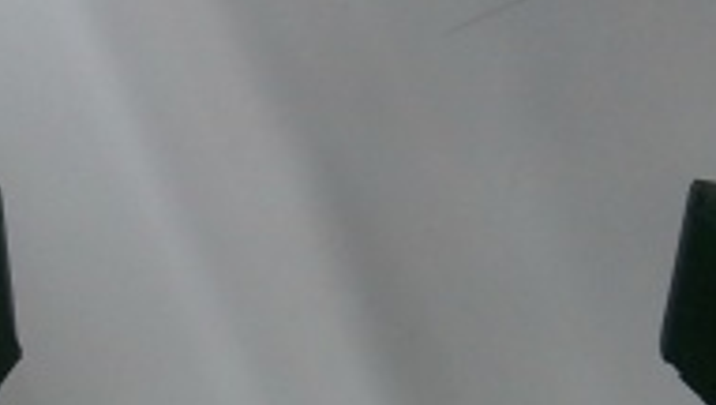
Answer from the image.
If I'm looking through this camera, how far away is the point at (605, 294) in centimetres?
about 21.9 cm
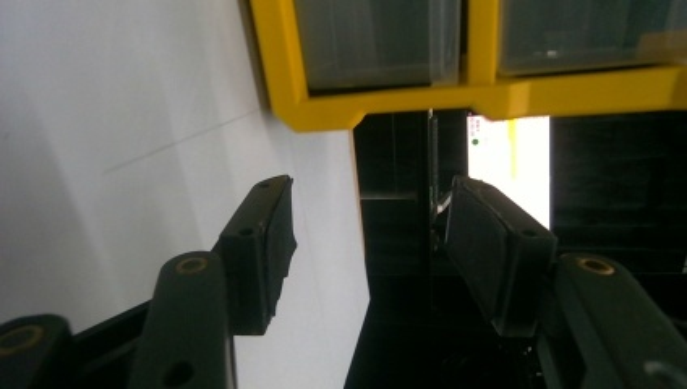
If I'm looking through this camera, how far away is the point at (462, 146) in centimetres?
about 165.8 cm
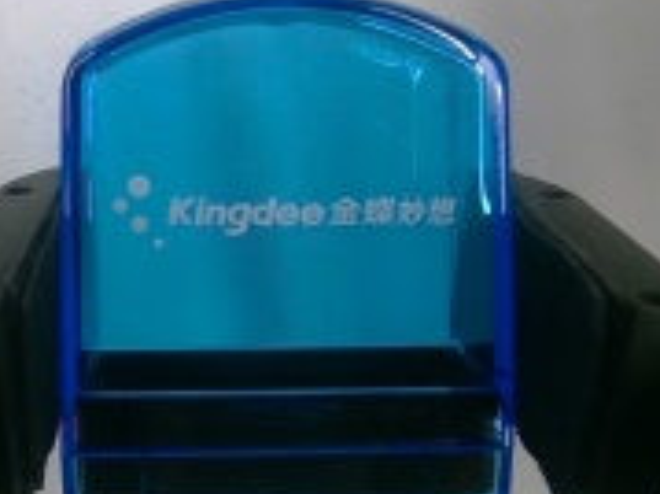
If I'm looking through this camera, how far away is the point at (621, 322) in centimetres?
about 7.7 cm
